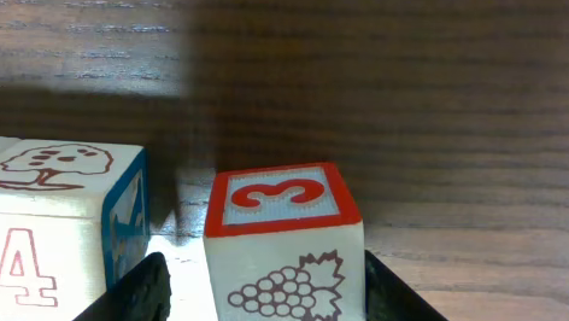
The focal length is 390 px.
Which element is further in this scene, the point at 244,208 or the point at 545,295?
the point at 545,295

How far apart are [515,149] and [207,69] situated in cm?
7.8

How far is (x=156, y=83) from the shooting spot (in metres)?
0.089

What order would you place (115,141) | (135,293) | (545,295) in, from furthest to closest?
1. (545,295)
2. (115,141)
3. (135,293)

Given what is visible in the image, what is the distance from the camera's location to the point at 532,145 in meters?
0.101

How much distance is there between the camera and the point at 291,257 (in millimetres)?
76

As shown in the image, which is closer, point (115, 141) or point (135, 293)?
point (135, 293)

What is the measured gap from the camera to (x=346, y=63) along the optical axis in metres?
0.090

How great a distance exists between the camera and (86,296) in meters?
0.074

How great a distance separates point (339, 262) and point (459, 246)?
5.0 cm

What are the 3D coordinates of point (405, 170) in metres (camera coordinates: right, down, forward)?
(0.030, 0.002, 0.102)

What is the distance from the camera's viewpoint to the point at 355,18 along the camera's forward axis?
0.285 ft

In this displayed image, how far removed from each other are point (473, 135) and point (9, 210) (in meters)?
0.102

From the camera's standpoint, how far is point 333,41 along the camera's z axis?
0.088 m

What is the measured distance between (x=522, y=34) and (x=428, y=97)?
2.4 cm

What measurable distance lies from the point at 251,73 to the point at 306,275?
0.046m

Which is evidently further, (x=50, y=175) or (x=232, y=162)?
(x=232, y=162)

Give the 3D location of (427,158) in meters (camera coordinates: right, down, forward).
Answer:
(0.035, -0.001, 0.101)

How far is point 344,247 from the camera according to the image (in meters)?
0.077

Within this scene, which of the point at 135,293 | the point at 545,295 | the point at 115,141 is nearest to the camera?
the point at 135,293

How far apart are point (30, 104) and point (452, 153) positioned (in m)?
0.104

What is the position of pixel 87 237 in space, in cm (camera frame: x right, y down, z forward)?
(-3.7, 1.4, 7.1)

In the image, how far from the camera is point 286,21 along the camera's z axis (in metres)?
0.086
